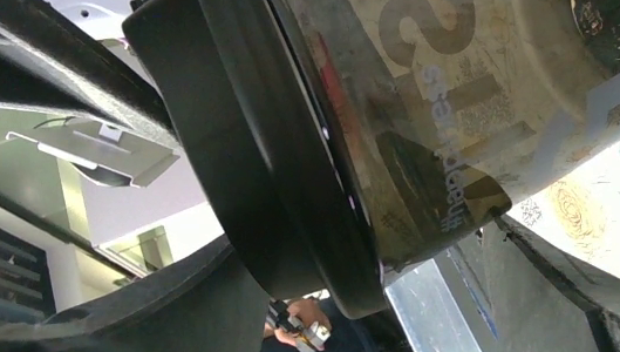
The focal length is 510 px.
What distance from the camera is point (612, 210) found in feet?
0.54

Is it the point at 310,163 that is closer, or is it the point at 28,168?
the point at 310,163

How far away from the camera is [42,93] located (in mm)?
127

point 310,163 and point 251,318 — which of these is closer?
point 310,163

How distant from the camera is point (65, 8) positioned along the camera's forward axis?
0.42 metres

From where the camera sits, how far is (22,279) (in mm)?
3633

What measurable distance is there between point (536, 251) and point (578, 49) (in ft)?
0.13

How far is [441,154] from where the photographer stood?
0.08 meters

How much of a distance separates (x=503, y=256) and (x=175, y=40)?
0.09 metres

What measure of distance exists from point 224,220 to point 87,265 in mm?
4201

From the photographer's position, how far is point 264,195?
3.25 inches

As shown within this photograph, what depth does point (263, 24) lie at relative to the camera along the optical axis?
7.6 centimetres

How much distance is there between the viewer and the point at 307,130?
77mm

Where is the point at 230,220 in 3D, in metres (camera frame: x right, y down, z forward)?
(-0.013, 0.007, 0.085)

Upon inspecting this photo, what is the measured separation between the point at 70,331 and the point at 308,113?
4.1 cm

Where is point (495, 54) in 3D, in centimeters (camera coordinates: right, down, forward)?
(3.2, -2.1, 8.3)

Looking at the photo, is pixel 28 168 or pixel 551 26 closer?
pixel 551 26

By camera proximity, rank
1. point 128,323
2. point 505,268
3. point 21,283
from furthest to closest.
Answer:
point 21,283 → point 505,268 → point 128,323

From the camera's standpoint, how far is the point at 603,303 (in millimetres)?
72

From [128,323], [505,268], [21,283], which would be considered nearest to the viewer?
[128,323]

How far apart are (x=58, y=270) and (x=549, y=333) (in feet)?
14.06

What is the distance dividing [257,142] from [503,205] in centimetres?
5.1

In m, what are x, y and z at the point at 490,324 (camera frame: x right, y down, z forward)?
(0.128, 0.105, 0.348)
